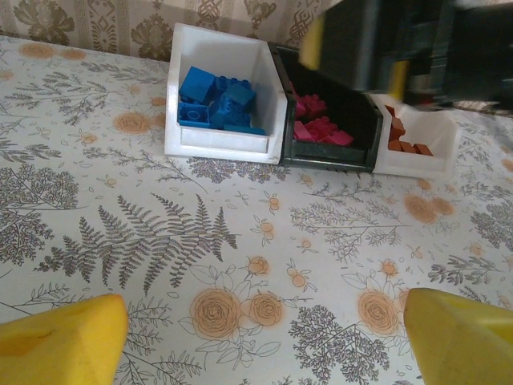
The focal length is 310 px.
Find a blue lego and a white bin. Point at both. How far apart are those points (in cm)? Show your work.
Blue lego: at (198, 86), depth ≈ 37.7 cm
White bin: at (221, 54), depth ≈ 41.1 cm
Offset in the image plane ≈ 5.9 cm
Depth offset = 41.1 - 37.7 = 3.4 cm
Distance = √(offset in the image plane² + depth offset²) = √(5.9² + 3.4²) = 6.8 cm
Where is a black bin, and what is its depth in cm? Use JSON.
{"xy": [353, 111], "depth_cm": 40.4}
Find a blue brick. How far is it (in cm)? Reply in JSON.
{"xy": [260, 132], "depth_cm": 36.0}
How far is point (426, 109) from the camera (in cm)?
23.4
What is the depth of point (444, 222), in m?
0.391
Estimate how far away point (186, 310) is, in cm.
23.9
